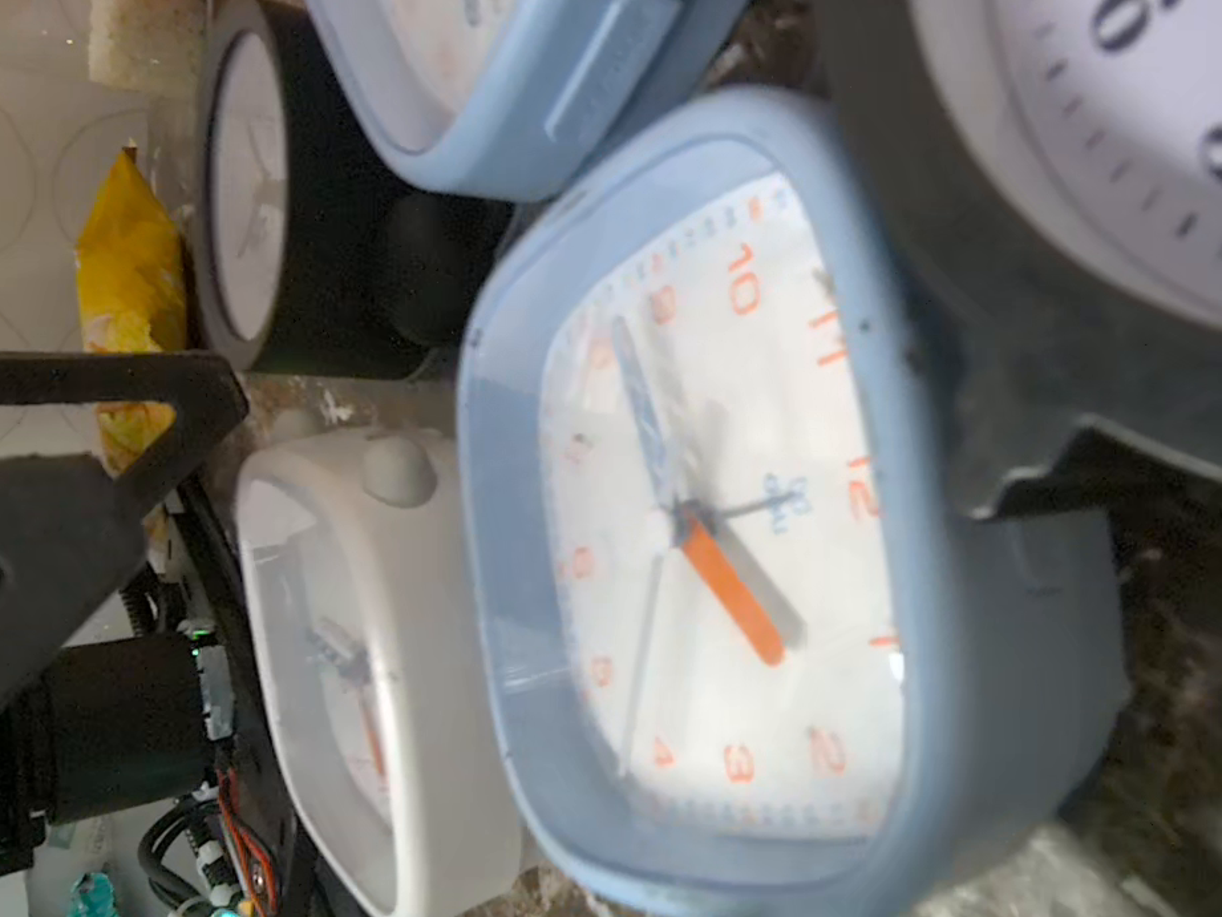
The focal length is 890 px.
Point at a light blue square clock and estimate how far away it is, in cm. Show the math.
Location: (805, 677)
Endpoints: (522, 241), (954, 876)
Span in pixels = sqrt((954 - 522)^2 + (876 - 241)^2) = 768 px
Actual span ≈ 9.5 cm
Depth = focal length * actual span / span in pixels = 890 * 9.5 / 768 = 11.0 cm
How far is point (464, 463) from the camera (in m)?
0.14
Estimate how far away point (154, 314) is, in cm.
38.2
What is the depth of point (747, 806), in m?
0.11
